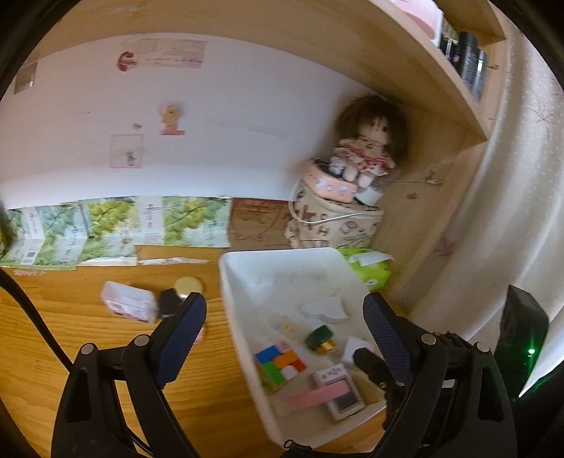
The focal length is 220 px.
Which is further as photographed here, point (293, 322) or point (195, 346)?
point (293, 322)

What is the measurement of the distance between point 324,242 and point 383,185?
207 mm

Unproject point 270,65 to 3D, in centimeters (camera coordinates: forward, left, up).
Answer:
(31.7, 2.2, 32.3)

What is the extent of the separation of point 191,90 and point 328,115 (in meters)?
0.297

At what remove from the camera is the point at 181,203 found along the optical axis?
1.396 ft

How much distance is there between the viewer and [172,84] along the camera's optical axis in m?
0.276

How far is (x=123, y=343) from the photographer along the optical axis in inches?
9.22

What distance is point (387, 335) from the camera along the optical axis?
0.073 metres

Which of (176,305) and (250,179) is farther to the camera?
(250,179)

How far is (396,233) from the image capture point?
473mm

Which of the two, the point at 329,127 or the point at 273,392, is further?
the point at 329,127

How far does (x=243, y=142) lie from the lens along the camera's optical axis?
40.2 centimetres

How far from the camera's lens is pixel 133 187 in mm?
358

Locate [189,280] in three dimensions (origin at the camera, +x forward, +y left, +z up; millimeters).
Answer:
(359, 167, -81)

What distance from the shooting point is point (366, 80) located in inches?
13.75

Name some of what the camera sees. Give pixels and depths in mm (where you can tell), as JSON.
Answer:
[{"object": "wooden tabletop", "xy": [104, 336]}, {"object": "gold disc", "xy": [189, 284], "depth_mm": 352}]

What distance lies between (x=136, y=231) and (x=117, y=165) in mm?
163

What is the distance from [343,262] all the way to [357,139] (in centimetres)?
26.8
